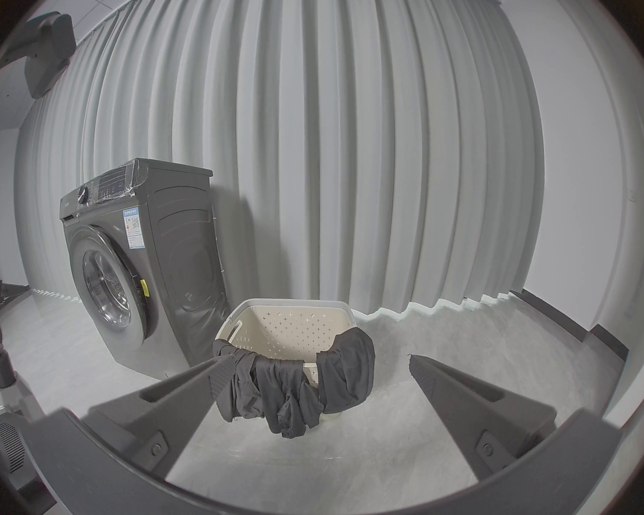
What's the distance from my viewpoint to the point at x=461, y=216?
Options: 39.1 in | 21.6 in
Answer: 39.1 in
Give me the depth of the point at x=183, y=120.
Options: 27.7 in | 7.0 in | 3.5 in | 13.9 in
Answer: 27.7 in
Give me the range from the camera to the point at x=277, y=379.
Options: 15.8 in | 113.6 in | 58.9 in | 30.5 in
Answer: 15.8 in
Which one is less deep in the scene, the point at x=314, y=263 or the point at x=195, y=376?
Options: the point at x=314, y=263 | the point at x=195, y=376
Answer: the point at x=195, y=376
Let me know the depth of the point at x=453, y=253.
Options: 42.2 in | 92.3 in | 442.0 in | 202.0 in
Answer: 42.2 in
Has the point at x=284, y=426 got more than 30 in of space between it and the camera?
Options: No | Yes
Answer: No
